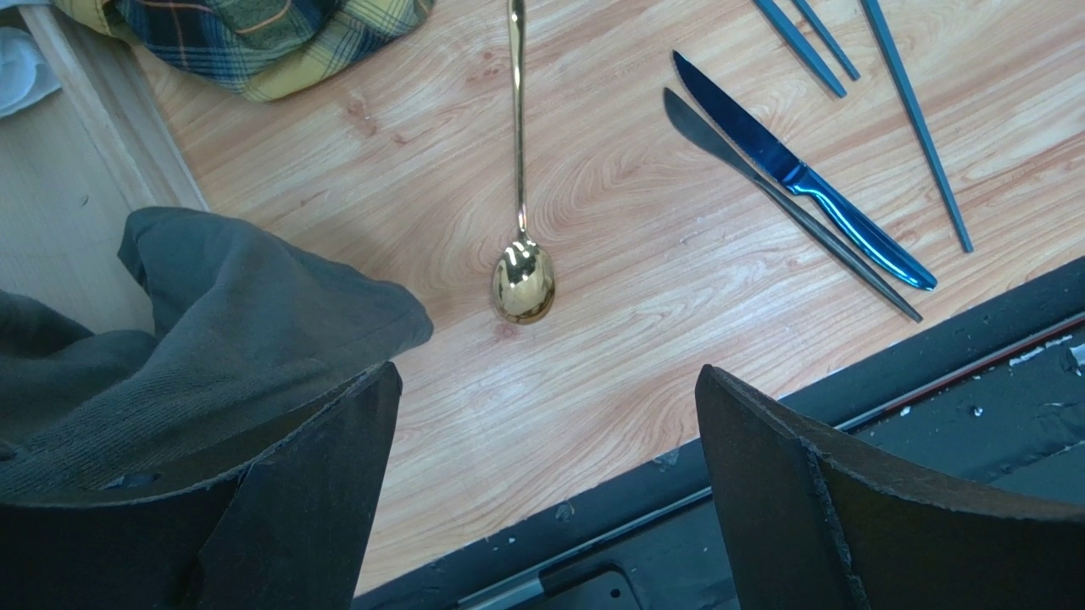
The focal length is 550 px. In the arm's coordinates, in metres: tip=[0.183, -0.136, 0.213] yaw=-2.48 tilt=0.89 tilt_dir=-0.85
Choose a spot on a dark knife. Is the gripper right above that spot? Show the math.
Dark knife: at (687, 121)
Spot straight below the gripper: (570, 343)
Gap right in the image ≈ 0.073 m
Gap up in the image ≈ 0.141 m
Image right, in the arm's axes = (cos(yaw), sin(yaw)) = (cos(-2.48), sin(-2.48)) = (-0.789, -0.614)
Image up, in the arm's axes = (-sin(yaw), cos(yaw)) = (0.614, -0.789)
Move = gap right × image right + gap up × image up = 0.073 × (-0.789, -0.614) + 0.141 × (0.614, -0.789) = (0.029, -0.156) m
Target = tip + move = (0.183, -0.136) + (0.029, -0.156) = (0.212, -0.292) m
Distance to move = √(0.029² + (-0.156)²) = 0.159 m
Lined up (within 0.02 m)? 0.159 ≥ 0.02, so no
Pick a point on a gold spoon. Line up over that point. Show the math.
Gold spoon: at (525, 268)
Spot straight below the gripper: (570, 343)
Gap right in the image ≈ -0.028 m
Gap up in the image ≈ 0.047 m
Image right, in the arm's axes = (cos(yaw), sin(yaw)) = (cos(-2.48), sin(-2.48)) = (-0.789, -0.614)
Image up, in the arm's axes = (-sin(yaw), cos(yaw)) = (0.614, -0.789)
Move = gap right × image right + gap up × image up = -0.028 × (-0.789, -0.614) + 0.047 × (0.614, -0.789) = (0.051, -0.020) m
Target = tip + move = (0.183, -0.136) + (0.051, -0.020) = (0.234, -0.156) m
Distance to move = √(0.051² + (-0.020)²) = 0.055 m
Lined up already (within 0.02 m)? 0.055 ≥ 0.02, so no
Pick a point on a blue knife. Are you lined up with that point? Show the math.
Blue knife: at (777, 162)
Spot straight below the gripper: (570, 343)
Gap right in the image ≈ 0.128 m
Gap up in the image ≈ 0.116 m
Image right, in the arm's axes = (cos(yaw), sin(yaw)) = (cos(-2.48), sin(-2.48)) = (-0.789, -0.614)
Image up, in the arm's axes = (-sin(yaw), cos(yaw)) = (0.614, -0.789)
Move = gap right × image right + gap up × image up = 0.128 × (-0.789, -0.614) + 0.116 × (0.614, -0.789) = (-0.030, -0.170) m
Target = tip + move = (0.183, -0.136) + (-0.030, -0.170) = (0.153, -0.306) m
Distance to move = √((-0.030)² + (-0.170)²) = 0.173 m
Lined up (within 0.02 m)? 0.173 ≥ 0.02, so no
